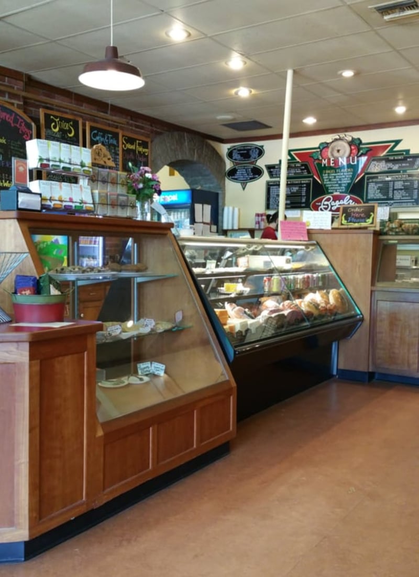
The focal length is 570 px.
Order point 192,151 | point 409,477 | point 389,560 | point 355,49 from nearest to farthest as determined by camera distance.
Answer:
point 389,560 < point 409,477 < point 355,49 < point 192,151

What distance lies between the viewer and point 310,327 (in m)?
4.93

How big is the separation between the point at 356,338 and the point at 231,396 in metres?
2.59

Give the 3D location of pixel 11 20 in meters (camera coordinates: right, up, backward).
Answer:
(-1.61, 2.18, -4.61)

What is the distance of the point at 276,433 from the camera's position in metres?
4.17

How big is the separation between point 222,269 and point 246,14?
2.02m

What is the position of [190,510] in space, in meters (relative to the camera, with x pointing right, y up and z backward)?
(-0.10, -1.15, -2.94)

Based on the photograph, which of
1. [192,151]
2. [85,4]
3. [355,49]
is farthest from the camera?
[192,151]

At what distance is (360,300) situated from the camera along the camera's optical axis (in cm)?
585

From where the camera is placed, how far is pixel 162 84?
636cm

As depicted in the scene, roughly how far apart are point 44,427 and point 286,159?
4.37 metres

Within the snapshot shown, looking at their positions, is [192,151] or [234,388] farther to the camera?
[192,151]

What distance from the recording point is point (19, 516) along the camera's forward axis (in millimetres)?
2383

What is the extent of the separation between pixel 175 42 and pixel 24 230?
311 centimetres

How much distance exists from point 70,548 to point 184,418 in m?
0.96

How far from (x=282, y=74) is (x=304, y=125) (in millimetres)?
2357

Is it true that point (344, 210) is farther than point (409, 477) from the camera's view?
Yes

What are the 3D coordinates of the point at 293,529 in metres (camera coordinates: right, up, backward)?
(0.41, -1.18, -2.76)

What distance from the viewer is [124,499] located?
2936 millimetres

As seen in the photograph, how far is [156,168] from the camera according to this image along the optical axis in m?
7.88

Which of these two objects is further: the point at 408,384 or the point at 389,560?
the point at 408,384

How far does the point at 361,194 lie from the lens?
830 centimetres

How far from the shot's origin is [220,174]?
9234 mm
